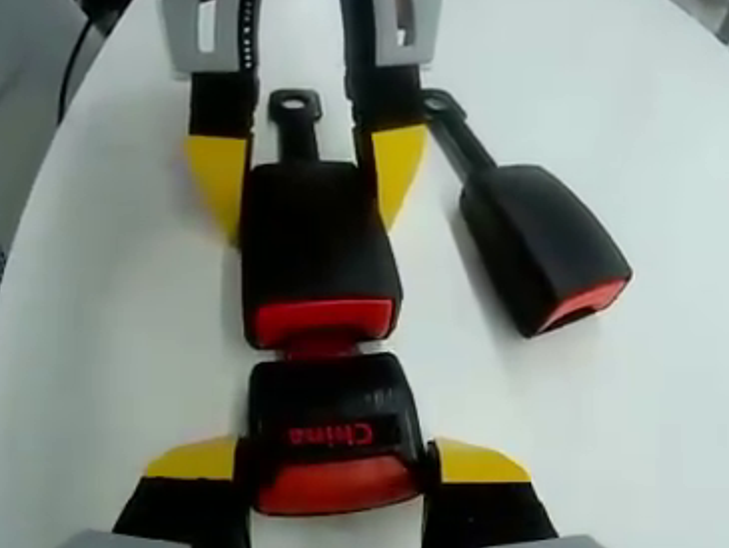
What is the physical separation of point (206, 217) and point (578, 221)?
159 millimetres

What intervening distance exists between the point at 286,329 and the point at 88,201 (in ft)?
0.403

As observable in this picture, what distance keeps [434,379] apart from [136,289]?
0.386 feet

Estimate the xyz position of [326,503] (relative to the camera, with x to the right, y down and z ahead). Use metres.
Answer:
(-0.009, 0.060, 0.100)

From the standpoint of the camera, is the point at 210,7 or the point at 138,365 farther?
the point at 138,365

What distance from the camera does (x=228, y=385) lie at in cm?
13.4

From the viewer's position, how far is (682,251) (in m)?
0.219

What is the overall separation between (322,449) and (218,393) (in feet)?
0.158

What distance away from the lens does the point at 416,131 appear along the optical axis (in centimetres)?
15.2

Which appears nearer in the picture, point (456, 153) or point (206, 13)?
point (206, 13)

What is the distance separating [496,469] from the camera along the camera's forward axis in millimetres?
89

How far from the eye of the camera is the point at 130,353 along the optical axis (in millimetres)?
133

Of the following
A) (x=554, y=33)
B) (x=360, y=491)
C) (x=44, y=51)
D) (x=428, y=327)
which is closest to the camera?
(x=360, y=491)

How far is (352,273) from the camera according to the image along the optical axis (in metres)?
0.130

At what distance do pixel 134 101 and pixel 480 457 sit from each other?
24.9 centimetres

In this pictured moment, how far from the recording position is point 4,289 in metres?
0.134

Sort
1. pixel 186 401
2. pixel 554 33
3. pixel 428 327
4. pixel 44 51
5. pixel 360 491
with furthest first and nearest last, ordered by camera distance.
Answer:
pixel 554 33 > pixel 44 51 > pixel 428 327 > pixel 186 401 > pixel 360 491

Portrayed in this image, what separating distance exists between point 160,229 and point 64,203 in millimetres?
58

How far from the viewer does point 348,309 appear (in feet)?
0.416

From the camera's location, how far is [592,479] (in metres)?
0.134

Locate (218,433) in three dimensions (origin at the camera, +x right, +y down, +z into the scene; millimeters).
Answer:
(-46, 52, 125)

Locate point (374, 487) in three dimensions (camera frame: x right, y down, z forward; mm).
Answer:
(4, 56, 102)
